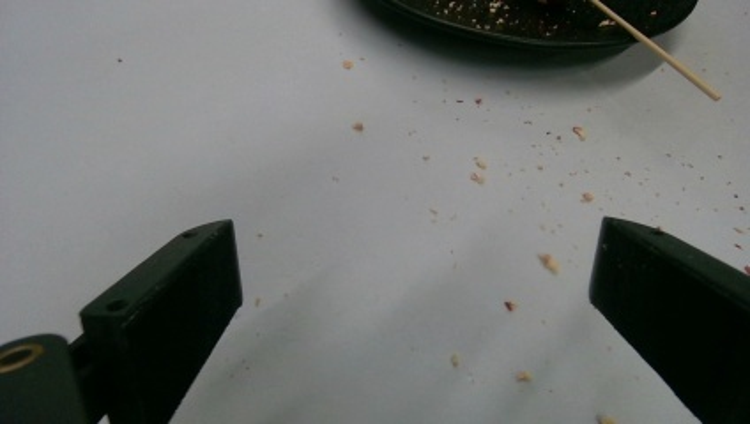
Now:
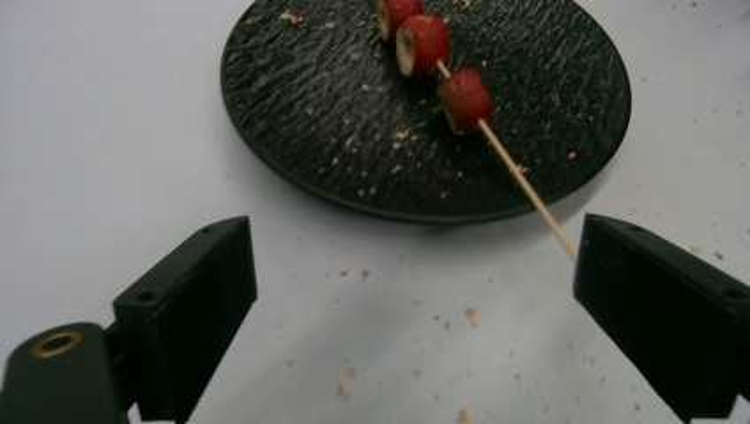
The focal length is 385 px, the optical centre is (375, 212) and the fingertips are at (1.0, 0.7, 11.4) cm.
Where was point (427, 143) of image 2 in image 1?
[518, 9]
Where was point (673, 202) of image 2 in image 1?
[739, 65]
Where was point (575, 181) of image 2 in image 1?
[662, 26]
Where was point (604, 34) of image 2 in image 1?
out of view
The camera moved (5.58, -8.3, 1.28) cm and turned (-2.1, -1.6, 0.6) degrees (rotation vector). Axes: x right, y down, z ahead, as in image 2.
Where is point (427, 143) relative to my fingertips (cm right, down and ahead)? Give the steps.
In image 1: (518, 9)
Lens distortion: small
Without the rotation = (518, 9) rotated by (2.1, 1.6, -0.6) degrees = (531, -13)
Disparity in y = -13 - 143 = -156 px
Pixels from centre = -13 - 212 = -225 px
Depth = (focal length * move down - pixels from centre * move ahead) / disparity = (385 * (-8.3) - (-225) * 1.28) / (-156) = (-3195.5 - (-288)) / (-156) = -2907.5 / (-156) = 18.6 cm
Right of the camera = (x - centre x) * depth / focal length = (427 - 375) * 18.6 / 385 = 2.5 cm
Down from the camera = (y - centre y) * depth / focal length = (143 - 212) * 18.6 / 385 = -3.3 cm
From the fingertips = (right, down, depth) - fingertips = (2.5, -3.3, 18.6) - (1.0, 0.7, 11.4) = (1.5, -4.0, 7.2) cm
Would closing now pinch that exact spot? no
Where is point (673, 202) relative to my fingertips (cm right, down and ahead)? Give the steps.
In image 1: (739, 65)
Lens distortion: small
Without the rotation = (739, 65) rotated by (2.1, 1.6, -0.6) degrees = (764, 40)
Disparity in y = 40 - 202 = -162 px
Pixels from centre = 40 - 212 = -172 px
Depth = (focal length * move down - pixels from centre * move ahead) / disparity = (385 * (-8.3) - (-172) * 1.28) / (-162) = (-3195.5 - (-220.16)) / (-162) = -2975.34 / (-162) = 18.4 cm
Right of the camera ≈ 14.4 cm
Down from the camera ≈ -0.5 cm
From the fingertips = (right, down, depth) - fingertips = (14.4, -0.5, 18.4) - (1.0, 0.7, 11.4) = (13.4, -1.2, 7.0) cm
Would closing now pinch that exact spot? no
